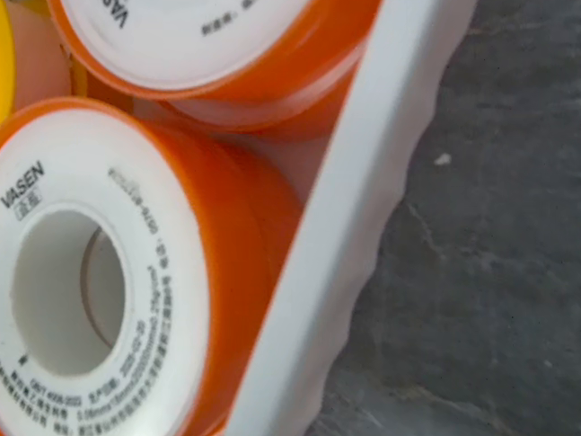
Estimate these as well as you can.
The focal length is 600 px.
Depth check: which is nearer the camera, the surface at (405, 332) or the surface at (178, 311)?
the surface at (178, 311)

How far apart are the surface at (405, 332) and the surface at (88, 17) in real space, point to point? A rough figure will do.
9 cm

Report the depth value at the surface at (565, 252). A rough figure will do.
13 cm

